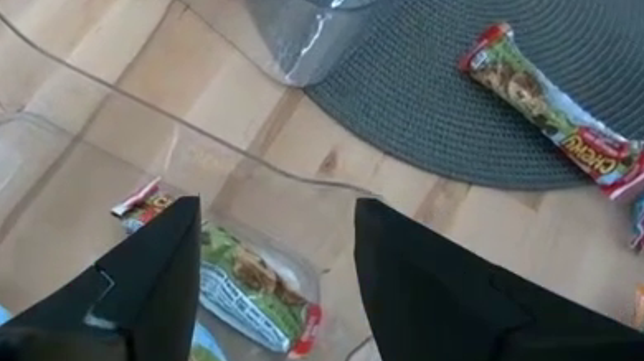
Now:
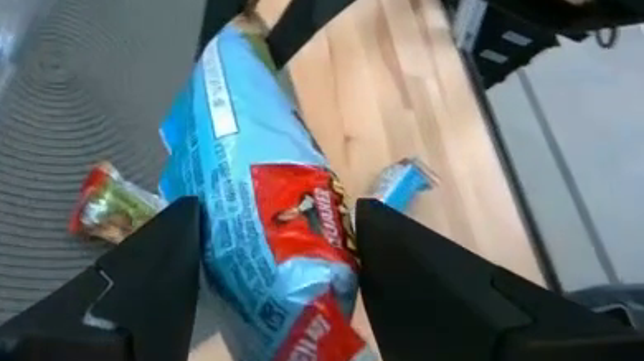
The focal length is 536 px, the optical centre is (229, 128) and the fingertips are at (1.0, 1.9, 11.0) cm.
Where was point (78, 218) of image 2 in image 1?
[468, 60]
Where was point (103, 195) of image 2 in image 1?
[494, 47]
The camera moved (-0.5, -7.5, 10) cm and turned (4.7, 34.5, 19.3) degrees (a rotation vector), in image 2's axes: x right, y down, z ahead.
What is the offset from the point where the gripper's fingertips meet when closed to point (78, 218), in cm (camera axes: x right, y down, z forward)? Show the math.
Match in image 1: (468, 60)
Lens distortion: small
Without the rotation = (468, 60) rotated by (-4.7, -34.5, -19.3) degrees = (109, 91)
Parallax in y = 91 − 218 = -127 px
Pixels from centre = 91 − 128 = -37 px
Depth = (focal length × move down − pixels from centre × move ahead) ÷ parallax = (536 × (-7.5) − (-37) × 10) ÷ (-127) = (-4020 − (-370)) ÷ (-127) = -3650 ÷ (-127) = 28.7 cm
Right of the camera = (x − centre x) × depth ÷ focal length = (78 − 229) × 28.7 ÷ 536 = -8.1 cm
Down from the camera = (y − centre y) × depth ÷ focal length = (218 − 128) × 28.7 ÷ 536 = 4.8 cm
From the fingertips = (right, down, depth) − fingertips = (-8.1, 4.8, 28.7) − (1.0, 1.9, 11.0) = (-9.1, 2.9, 17.7) cm
Between the fingers? no
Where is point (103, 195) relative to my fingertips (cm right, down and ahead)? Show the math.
Match in image 1: (494, 47)
Lens distortion: small
Without the rotation = (494, 47) rotated by (-4.7, -34.5, -19.3) degrees = (126, 74)
Parallax in y = 74 − 195 = -121 px
Pixels from centre = 74 − 128 = -54 px
Depth = (focal length × move down − pixels from centre × move ahead) ÷ parallax = (536 × (-7.5) − (-54) × 10) ÷ (-121) = (-4020 − (-540)) ÷ (-121) = -3480 ÷ (-121) = 28.8 cm
Right of the camera = (x − centre x) × depth ÷ focal length = (103 − 229) × 28.8 ÷ 536 = -6.8 cm
Down from the camera = (y − centre y) × depth ÷ focal length = (195 − 128) × 28.8 ÷ 536 = 3.6 cm
From the fingertips = (right, down, depth) − fingertips = (-6.8, 3.6, 28.8) − (1.0, 1.9, 11.0) = (-7.8, 1.7, 17.8) cm
Between the fingers? no
